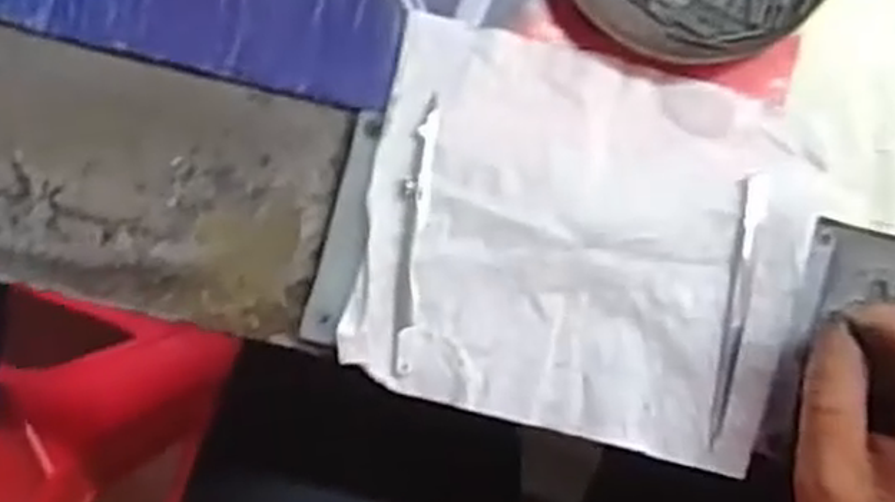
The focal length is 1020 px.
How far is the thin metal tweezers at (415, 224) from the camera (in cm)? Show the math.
Opposite edges: (430, 101), (397, 375)
Real size across the line of sight: about 11.0 cm
Size in the image = sqrt((430 - 397)^2 + (375 - 101)^2) = 276 px
Distance from the camera = focal length * real size / size in the image = 1020 * 11.0 / 276 = 40.7 cm
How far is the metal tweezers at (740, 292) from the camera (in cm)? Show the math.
Opposite edges: (757, 173), (722, 428)
Real size across the line of sight: about 10.2 cm
Size in the image = sqrt((757 - 722)^2 + (428 - 173)^2) = 257 px
Distance from the camera = focal length * real size / size in the image = 1020 * 10.2 / 257 = 40.5 cm
